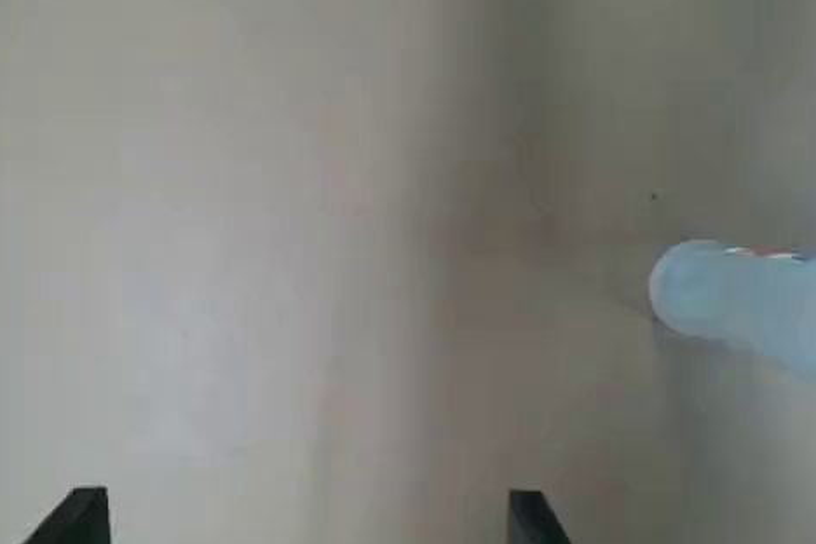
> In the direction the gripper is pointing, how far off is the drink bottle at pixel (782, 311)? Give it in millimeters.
roughly 294 millimeters
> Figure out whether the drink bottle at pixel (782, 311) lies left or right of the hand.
right
